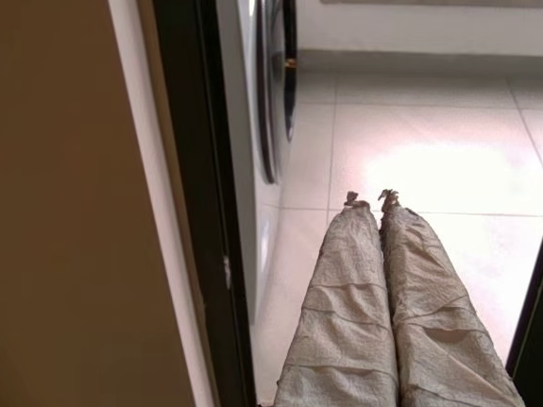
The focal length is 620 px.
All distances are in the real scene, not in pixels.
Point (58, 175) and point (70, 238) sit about 7.8 cm from each other.
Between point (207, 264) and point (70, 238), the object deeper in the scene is point (207, 264).
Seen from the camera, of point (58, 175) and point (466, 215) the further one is point (466, 215).
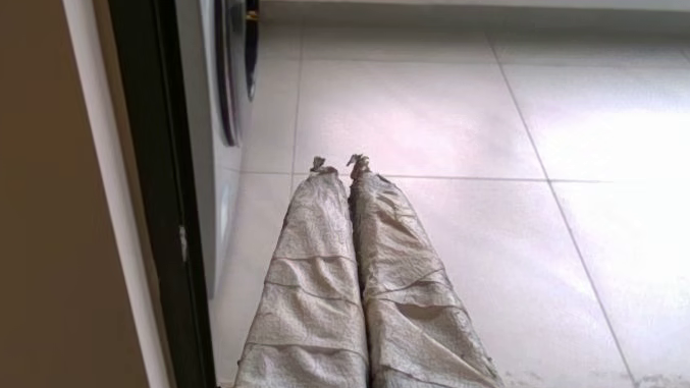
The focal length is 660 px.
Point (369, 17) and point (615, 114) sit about 90.8 cm from each other.
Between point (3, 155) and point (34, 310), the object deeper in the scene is point (34, 310).
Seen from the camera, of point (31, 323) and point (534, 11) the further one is point (534, 11).
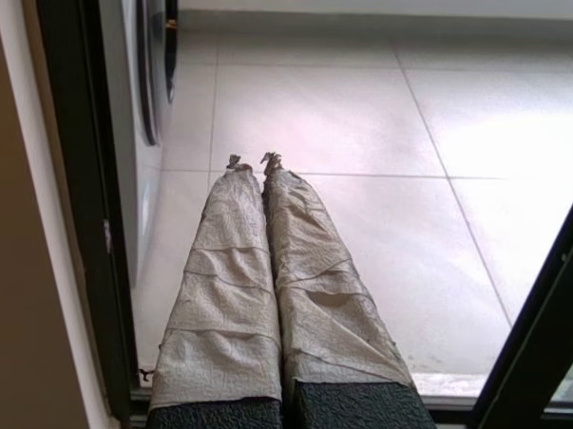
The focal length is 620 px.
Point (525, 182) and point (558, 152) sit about 21.5 cm from each other.
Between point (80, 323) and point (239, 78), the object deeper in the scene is point (239, 78).
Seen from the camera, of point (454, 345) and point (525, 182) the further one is point (525, 182).
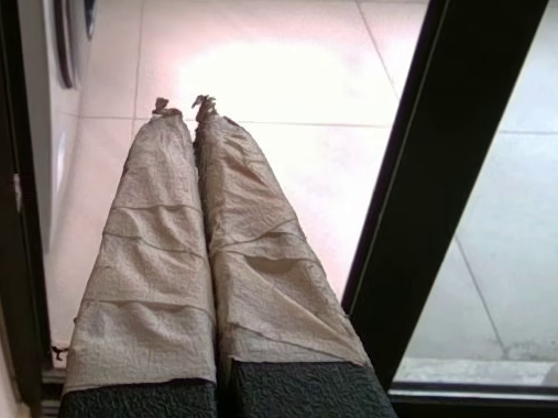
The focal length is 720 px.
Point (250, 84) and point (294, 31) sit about 29.2 cm from each other.
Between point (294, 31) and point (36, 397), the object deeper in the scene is point (294, 31).
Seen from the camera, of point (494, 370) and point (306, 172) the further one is point (306, 172).
